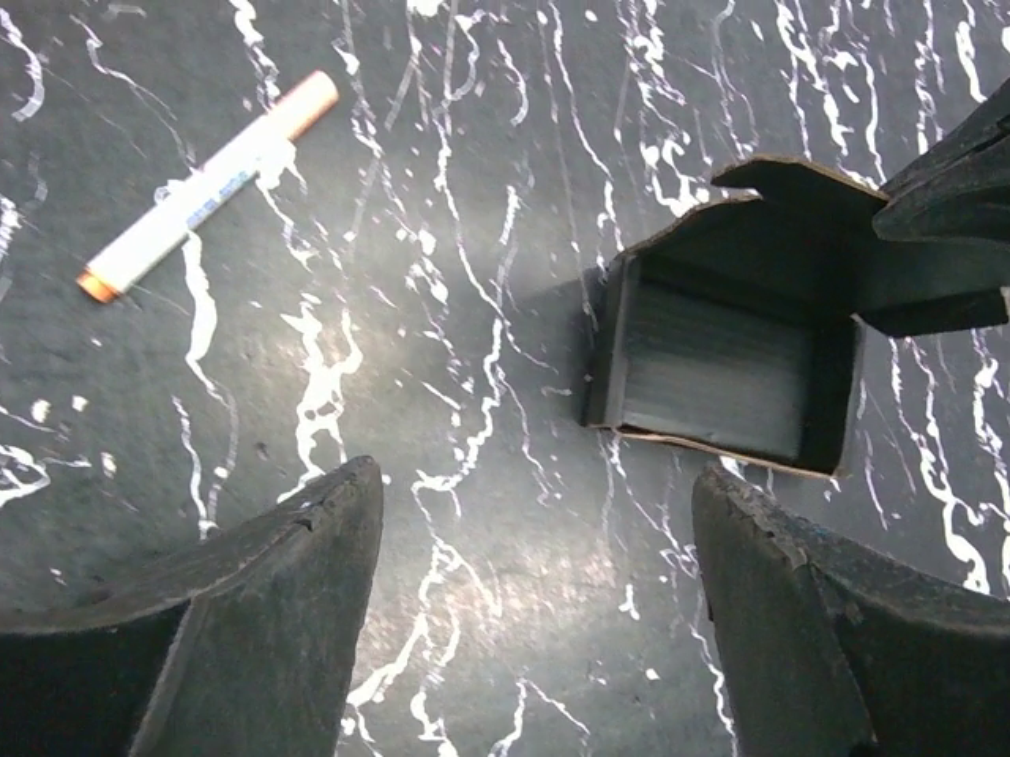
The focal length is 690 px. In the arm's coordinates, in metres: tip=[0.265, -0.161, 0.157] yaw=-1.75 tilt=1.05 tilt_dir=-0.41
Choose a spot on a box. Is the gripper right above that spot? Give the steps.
Box: pixel (747, 292)
Where the gripper would land: (410, 467)
Error right in the image ≈ 0.152 m
Error up in the image ≈ 0.083 m
Image right, in the arm's axes = (cos(yaw), sin(yaw)) = (cos(-1.75), sin(-1.75)) = (-0.178, -0.984)
Image up, in the arm's axes = (-sin(yaw), cos(yaw)) = (0.984, -0.178)
Move = error right * image right + error up * image up = 0.152 * (-0.178, -0.984) + 0.083 * (0.984, -0.178) = (0.055, -0.164) m
Target = tip + move = (0.265, -0.161) + (0.055, -0.164) = (0.320, -0.325) m
Distance to move = sqrt(0.055^2 + (-0.164)^2) = 0.173 m
Lined up (within 0.02 m)? 0.173 >= 0.02, so no
